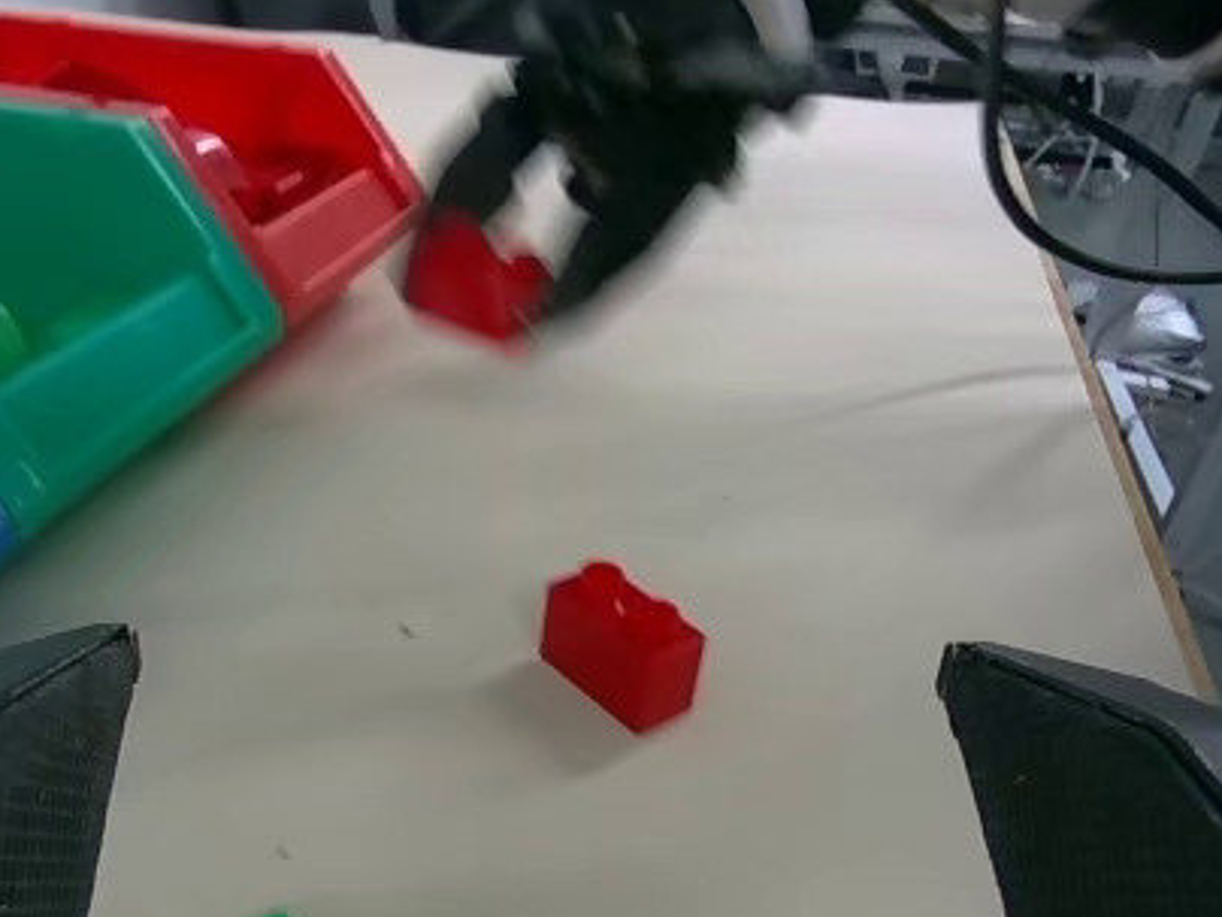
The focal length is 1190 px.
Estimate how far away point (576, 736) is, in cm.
22.7
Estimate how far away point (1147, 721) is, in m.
0.075
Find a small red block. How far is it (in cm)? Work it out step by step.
Pixel: (461, 282)
Opposite edges: (451, 325), (490, 247)
Size in pixels = sqrt((490 - 451)^2 + (325 - 247)^2) = 87 px
Actual size: about 2.3 cm
Distance = focal length * actual size / size in pixels = 1190 * 2.3 / 87 = 31.5 cm
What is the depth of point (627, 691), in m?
0.227
